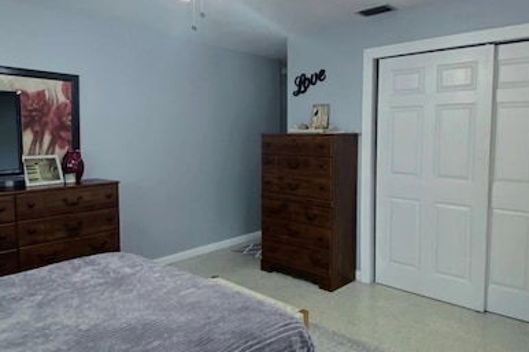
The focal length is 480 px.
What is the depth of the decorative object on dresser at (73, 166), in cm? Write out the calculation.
Opposite edges: (71, 148), (75, 183)
Actual size ≈ 28.5 cm
Size in pixels = sqrt((75 - 71)^2 + (183 - 148)^2) = 35 px
Depth = focal length * actual size / size in pixels = 480 * 28.5 / 35 = 390.9 cm
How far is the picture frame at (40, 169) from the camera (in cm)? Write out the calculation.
Opposite edges: (23, 171), (62, 171)
Actual size ≈ 30.4 cm
Size in pixels = 62 - 23 = 39 px
Depth = focal length * actual size / size in pixels = 480 * 30.4 / 39 = 374.2 cm
